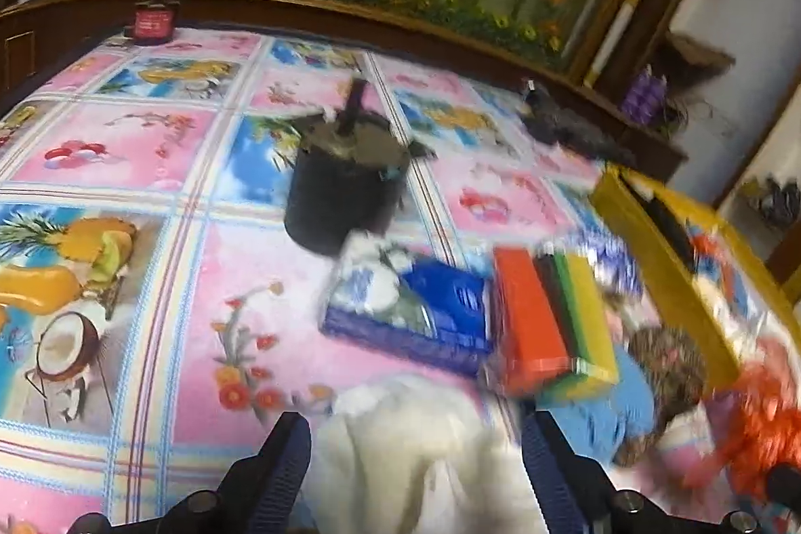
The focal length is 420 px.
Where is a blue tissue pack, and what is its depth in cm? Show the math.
Position in the image: (400, 301)
Opposite edges: (331, 279), (489, 327)
Span in the image = √((489 − 331)² + (327 − 279)²) = 165 px
Physical span ≈ 6.7 cm
Depth = focal length × physical span / span in the image = 420 × 6.7 / 165 = 17.1 cm
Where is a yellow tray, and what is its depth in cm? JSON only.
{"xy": [667, 280], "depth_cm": 28.2}
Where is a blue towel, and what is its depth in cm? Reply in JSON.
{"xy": [596, 427], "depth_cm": 14.7}
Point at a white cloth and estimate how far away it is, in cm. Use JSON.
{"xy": [419, 469], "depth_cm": 12.6}
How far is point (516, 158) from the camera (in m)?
0.395
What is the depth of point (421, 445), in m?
0.130
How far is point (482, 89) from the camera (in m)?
0.564
